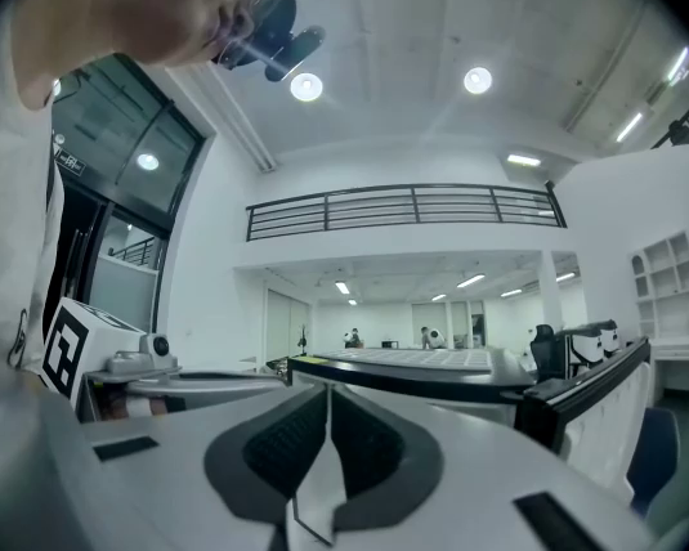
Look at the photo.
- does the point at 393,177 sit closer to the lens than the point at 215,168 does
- no
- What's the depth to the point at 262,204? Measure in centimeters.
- 356 centimetres
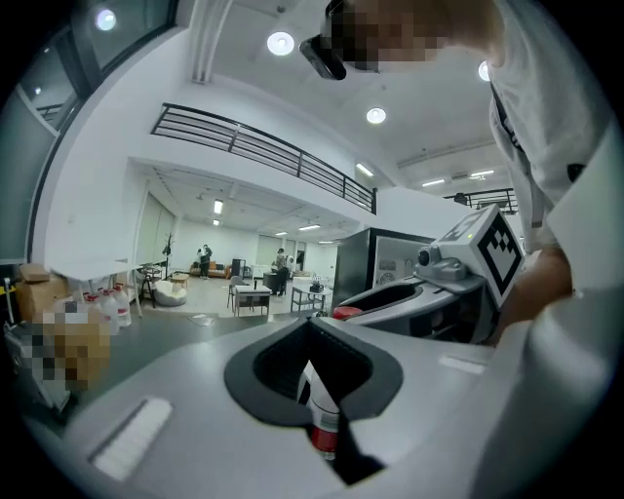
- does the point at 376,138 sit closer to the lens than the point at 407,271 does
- no
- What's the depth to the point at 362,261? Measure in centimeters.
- 44 centimetres
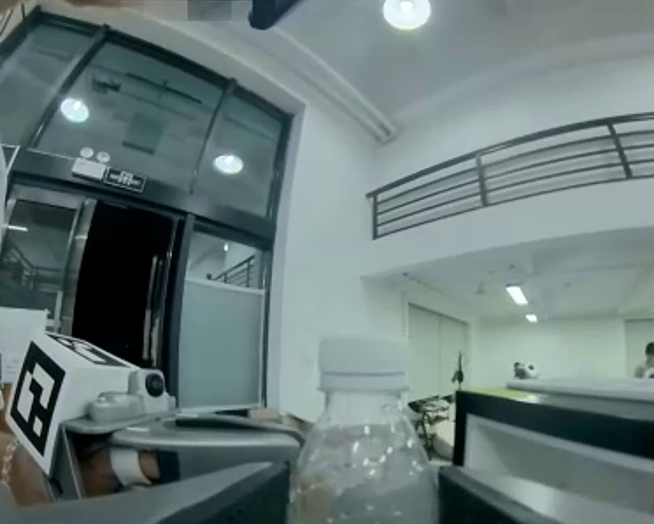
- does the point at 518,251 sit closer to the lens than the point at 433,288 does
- yes
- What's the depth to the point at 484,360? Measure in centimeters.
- 608 centimetres
